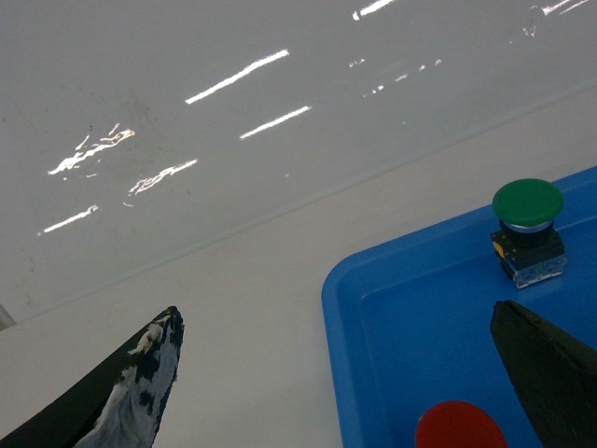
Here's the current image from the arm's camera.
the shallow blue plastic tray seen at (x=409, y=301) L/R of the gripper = right
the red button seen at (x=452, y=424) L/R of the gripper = right
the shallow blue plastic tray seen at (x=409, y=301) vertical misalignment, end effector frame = 5.2 in down
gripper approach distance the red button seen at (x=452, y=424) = 0.9 in
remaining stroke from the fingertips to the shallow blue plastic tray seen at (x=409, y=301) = 6.1 in
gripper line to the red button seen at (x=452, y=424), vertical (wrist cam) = 3.4 in down
